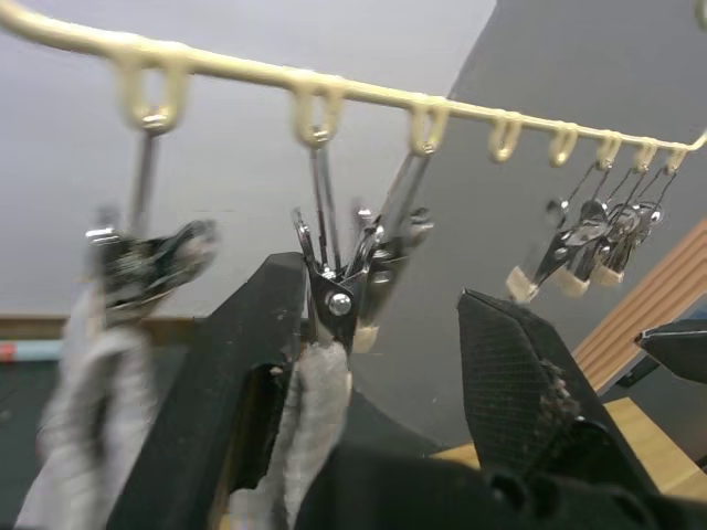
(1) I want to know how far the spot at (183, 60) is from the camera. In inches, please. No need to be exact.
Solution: 4in
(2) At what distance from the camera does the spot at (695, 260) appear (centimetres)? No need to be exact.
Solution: 42cm
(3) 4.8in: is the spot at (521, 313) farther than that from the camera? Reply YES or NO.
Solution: NO
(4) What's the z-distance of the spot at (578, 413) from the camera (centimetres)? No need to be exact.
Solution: 6cm
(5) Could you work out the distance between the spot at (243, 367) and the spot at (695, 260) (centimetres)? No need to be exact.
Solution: 50cm
